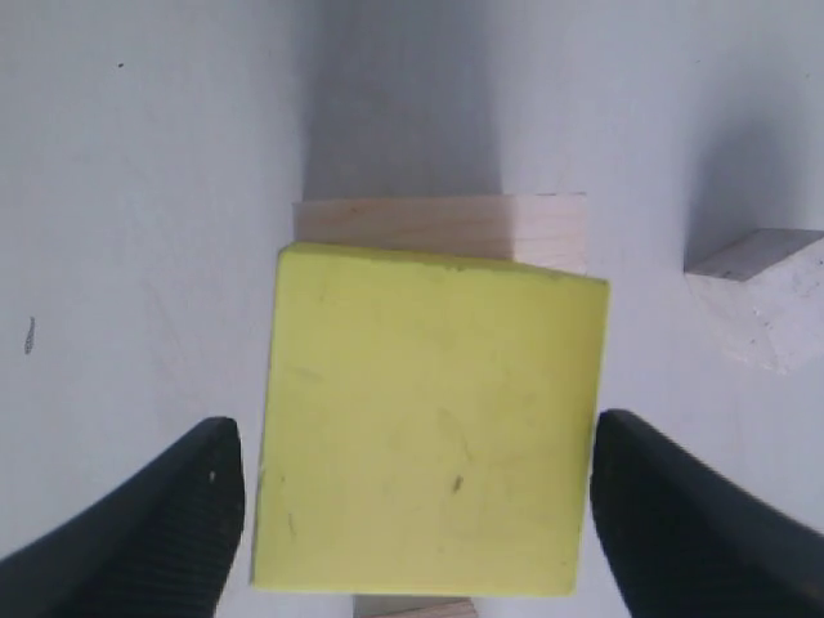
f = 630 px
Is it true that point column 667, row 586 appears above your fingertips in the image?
No.
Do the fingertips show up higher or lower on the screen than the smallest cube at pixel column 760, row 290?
The fingertips are lower in the photo.
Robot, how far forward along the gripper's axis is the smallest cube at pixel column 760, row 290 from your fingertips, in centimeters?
Roughly 11.2 cm.
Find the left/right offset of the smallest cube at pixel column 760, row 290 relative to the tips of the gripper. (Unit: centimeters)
It's 12.5 cm right.
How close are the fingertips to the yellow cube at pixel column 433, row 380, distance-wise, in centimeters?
1.9 cm.
